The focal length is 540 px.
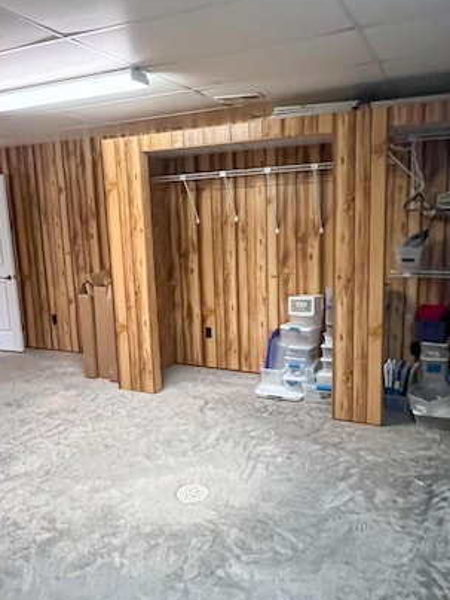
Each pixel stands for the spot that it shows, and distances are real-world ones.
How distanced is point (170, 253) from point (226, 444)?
233 cm

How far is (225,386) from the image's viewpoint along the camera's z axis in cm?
486

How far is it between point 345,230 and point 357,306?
552 mm

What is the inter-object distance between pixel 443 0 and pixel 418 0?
0.11m

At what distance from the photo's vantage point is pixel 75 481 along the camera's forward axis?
10.6 feet

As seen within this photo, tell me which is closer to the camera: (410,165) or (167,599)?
(167,599)

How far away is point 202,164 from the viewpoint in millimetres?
5118

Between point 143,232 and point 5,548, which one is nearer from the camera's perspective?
point 5,548

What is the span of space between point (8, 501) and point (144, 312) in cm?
206

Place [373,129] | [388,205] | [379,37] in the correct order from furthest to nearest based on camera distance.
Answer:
[388,205] → [373,129] → [379,37]

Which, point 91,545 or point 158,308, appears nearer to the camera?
point 91,545

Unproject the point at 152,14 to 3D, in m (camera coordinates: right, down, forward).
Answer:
(-0.33, -1.28, 2.45)

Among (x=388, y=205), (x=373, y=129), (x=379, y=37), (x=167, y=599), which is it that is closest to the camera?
(x=167, y=599)

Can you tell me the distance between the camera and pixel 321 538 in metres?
2.60

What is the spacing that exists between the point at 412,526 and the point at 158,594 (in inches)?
51.1

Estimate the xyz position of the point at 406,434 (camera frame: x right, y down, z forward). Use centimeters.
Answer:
(127, 95, 375)

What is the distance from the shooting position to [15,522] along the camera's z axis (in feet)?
9.33

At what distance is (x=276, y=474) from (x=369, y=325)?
4.25ft

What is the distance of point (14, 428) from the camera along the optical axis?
411cm

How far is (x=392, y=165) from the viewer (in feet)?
14.0

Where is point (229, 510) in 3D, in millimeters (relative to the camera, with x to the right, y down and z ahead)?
(23, 1145, 2873)

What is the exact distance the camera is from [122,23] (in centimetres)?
254

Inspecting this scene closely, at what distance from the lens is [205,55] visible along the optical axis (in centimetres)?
311
